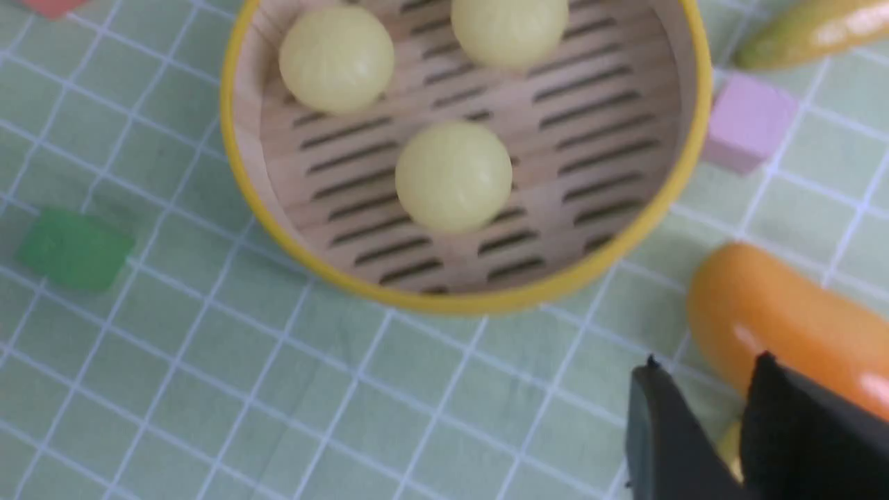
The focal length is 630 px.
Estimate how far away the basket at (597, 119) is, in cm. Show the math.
True span ≈ 21.3 cm
Opposite edges: (230, 157), (697, 157)
Span in pixels = 697 - 230 = 467 px
Distance = focal length * true span / span in pixels = 630 * 21.3 / 467 = 28.7 cm
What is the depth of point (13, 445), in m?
0.380
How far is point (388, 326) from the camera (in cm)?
34.5
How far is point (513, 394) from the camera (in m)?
0.331
